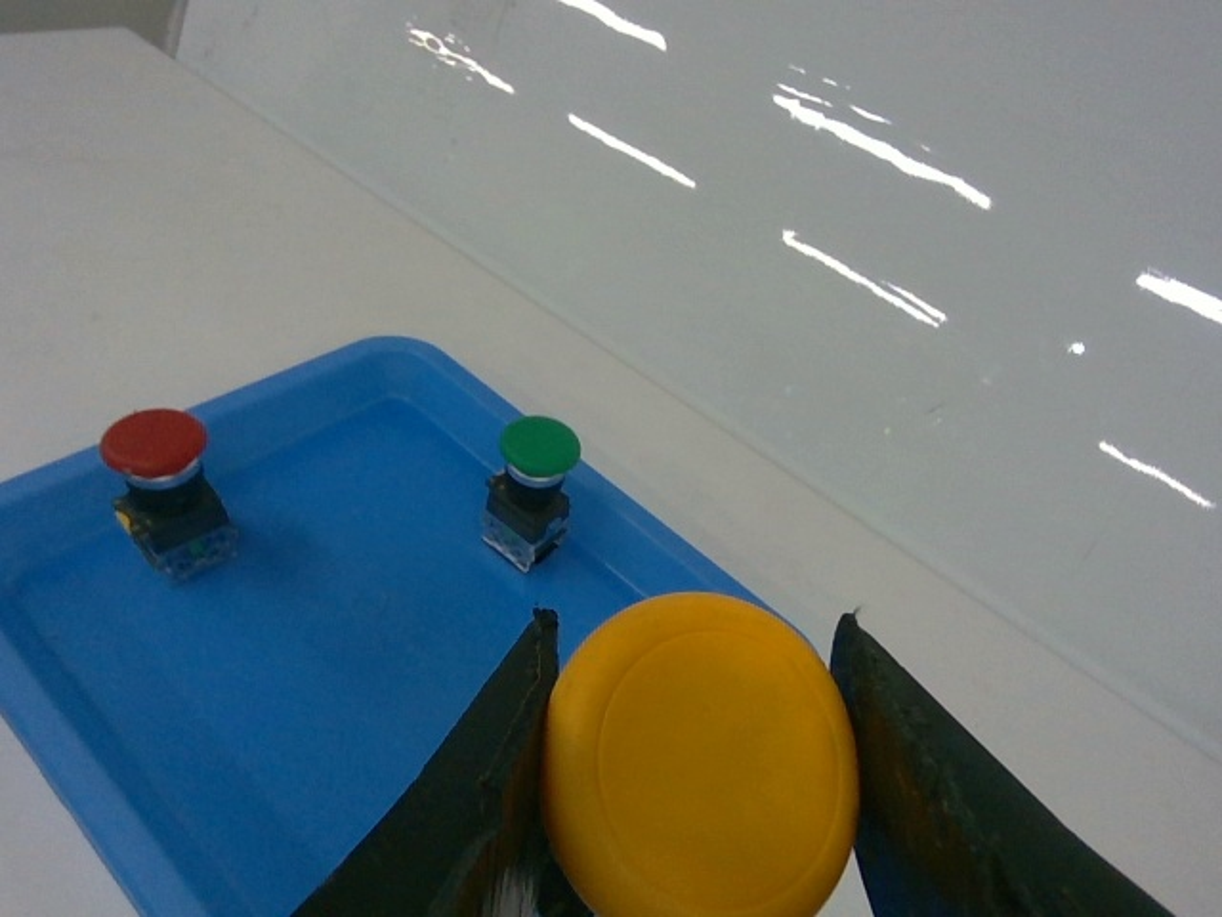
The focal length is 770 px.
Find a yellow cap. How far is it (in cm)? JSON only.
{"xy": [701, 759], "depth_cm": 8.2}
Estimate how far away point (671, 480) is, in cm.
47.1
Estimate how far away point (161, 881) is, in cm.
24.2
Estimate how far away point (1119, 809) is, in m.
0.38
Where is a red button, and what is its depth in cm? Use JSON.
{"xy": [149, 444], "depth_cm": 30.6}
